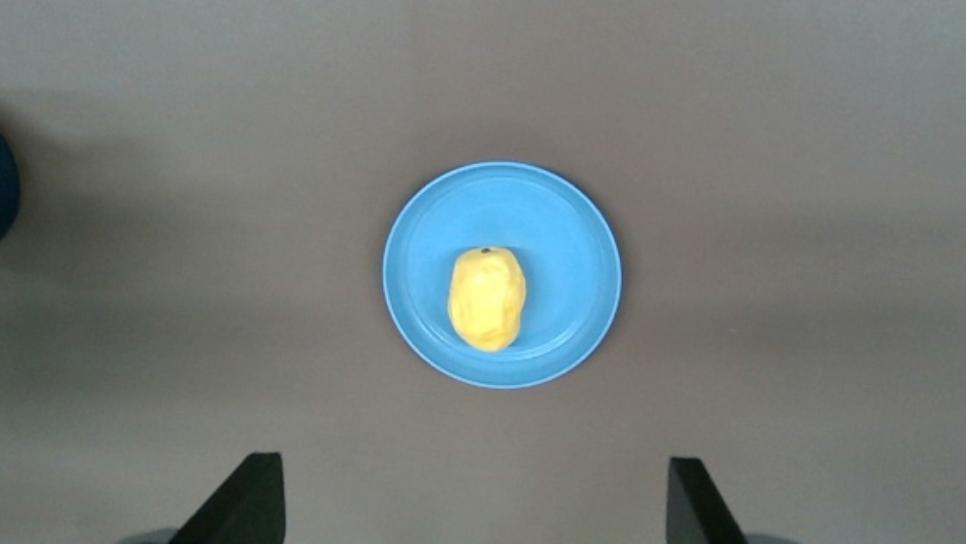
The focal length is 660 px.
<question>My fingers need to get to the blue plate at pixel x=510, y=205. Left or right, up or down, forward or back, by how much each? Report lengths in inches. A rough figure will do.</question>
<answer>right by 0 inches / up by 2 inches / forward by 15 inches</answer>
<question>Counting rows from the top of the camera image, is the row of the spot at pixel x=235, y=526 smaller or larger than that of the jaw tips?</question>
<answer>larger</answer>
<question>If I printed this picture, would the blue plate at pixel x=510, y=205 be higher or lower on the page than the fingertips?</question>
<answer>higher</answer>
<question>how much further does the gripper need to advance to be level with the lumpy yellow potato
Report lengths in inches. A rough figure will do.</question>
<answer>14 inches</answer>
